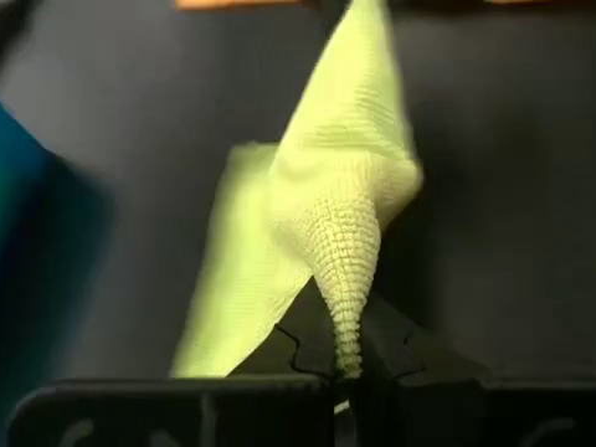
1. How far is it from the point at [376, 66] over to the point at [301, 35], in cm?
17.3 cm
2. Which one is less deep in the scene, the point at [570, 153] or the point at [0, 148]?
the point at [570, 153]
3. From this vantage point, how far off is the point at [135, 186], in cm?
27.9 cm
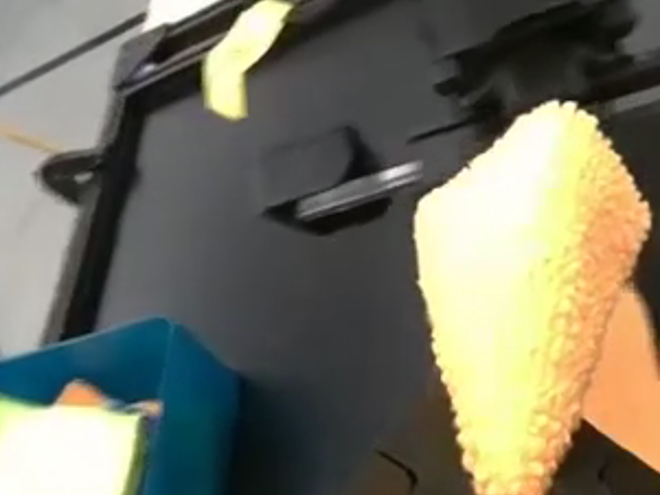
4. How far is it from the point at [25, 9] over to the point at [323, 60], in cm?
354.5 cm
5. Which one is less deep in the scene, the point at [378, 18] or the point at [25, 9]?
the point at [378, 18]
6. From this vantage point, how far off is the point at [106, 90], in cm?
280.8 cm
